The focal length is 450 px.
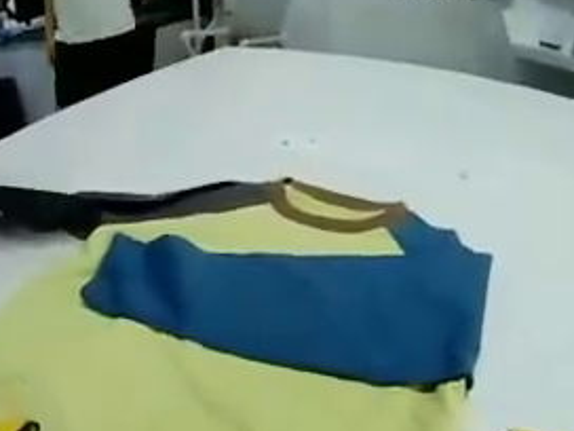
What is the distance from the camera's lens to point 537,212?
0.437m

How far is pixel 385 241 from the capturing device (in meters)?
0.384

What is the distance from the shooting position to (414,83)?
2.845 ft

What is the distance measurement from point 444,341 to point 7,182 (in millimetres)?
540

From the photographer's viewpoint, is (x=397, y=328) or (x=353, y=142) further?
(x=353, y=142)

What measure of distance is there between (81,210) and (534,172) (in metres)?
0.544

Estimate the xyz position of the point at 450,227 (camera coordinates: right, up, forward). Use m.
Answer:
(0.159, -0.011, 0.412)

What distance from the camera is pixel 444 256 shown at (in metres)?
0.361

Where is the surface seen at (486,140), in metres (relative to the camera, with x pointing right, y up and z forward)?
(0.296, 0.112, 0.609)

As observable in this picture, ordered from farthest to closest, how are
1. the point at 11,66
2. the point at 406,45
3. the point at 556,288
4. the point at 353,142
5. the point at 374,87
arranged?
1. the point at 406,45
2. the point at 11,66
3. the point at 374,87
4. the point at 353,142
5. the point at 556,288

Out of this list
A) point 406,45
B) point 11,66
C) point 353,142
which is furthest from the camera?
point 406,45

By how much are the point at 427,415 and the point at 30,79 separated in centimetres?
253.0

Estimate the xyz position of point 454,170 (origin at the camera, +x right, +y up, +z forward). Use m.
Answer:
(0.206, 0.056, 0.518)

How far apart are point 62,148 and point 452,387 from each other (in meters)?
0.593

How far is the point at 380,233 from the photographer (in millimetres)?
393

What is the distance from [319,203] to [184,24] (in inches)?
93.27

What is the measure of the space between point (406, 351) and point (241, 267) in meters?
0.145

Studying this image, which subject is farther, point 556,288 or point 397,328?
point 556,288

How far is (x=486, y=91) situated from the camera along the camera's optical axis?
0.844 m

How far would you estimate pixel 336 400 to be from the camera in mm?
248

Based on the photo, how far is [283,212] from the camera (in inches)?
16.65

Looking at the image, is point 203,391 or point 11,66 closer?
point 203,391

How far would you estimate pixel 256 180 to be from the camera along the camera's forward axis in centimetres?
49.1
